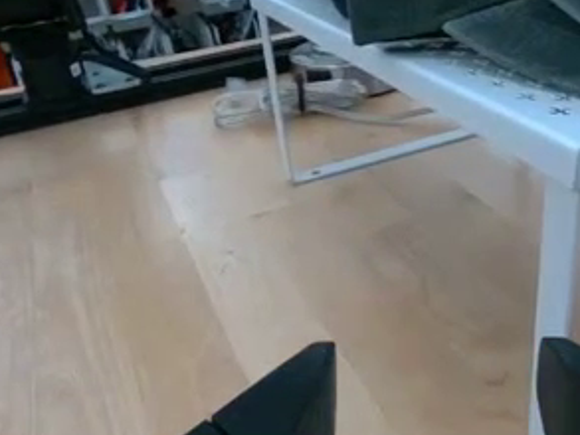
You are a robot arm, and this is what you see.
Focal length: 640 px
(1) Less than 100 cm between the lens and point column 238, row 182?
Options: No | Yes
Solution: Yes
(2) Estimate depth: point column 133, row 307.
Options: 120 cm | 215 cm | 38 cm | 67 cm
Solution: 38 cm
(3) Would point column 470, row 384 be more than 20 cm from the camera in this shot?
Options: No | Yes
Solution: Yes
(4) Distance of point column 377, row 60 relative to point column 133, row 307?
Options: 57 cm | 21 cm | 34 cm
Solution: 21 cm
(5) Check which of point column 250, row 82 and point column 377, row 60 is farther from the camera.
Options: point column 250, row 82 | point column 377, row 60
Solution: point column 250, row 82
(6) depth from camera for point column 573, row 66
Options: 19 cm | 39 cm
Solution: 19 cm
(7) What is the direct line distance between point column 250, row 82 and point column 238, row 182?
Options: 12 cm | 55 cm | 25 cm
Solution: 25 cm
